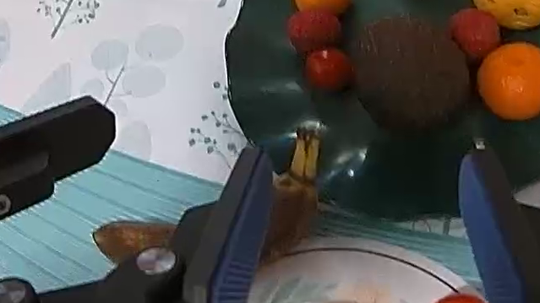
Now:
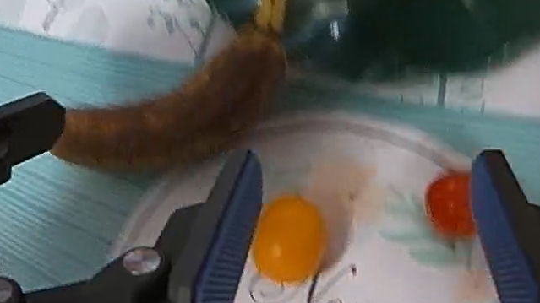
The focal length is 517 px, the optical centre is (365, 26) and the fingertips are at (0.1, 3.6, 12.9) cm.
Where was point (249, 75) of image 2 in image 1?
[286, 217]
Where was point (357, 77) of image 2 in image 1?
[376, 216]
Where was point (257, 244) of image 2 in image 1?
out of view
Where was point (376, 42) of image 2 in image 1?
[394, 186]
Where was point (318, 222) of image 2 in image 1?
out of view
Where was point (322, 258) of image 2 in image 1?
out of view
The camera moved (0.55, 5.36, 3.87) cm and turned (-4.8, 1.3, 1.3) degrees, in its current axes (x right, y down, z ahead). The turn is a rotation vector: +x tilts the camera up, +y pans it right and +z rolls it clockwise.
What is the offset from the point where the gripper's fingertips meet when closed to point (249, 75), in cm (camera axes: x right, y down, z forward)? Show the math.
Match in image 1: (286, 217)
Lens distortion: too large to triangulate
Depth ≈ 21.1 cm
Right of the camera = (x - centre x) · depth / focal length = (249 - 365) · 21.1 / 517 = -4.7 cm
Down from the camera = (y - centre y) · depth / focal length = (75 - 26) · 21.1 / 517 = 2.0 cm
Offset = (right, down, depth) - fingertips = (-4.7, 2.0, 21.1) - (0.1, 3.6, 12.9) = (-4.8, -1.6, 8.2) cm
Between the fingers? no
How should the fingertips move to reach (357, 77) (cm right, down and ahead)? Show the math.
Match in image 1: (376, 216)
Lens distortion: too large to triangulate
Depth ≈ 22.0 cm
Right of the camera = (x - centre x) · depth / focal length = (357 - 365) · 22.0 / 517 = -0.3 cm
Down from the camera = (y - centre y) · depth / focal length = (77 - 26) · 22.0 / 517 = 2.2 cm
Offset = (right, down, depth) - fingertips = (-0.3, 2.2, 22.0) - (0.1, 3.6, 12.9) = (-0.4, -1.4, 9.1) cm
Between the fingers? no
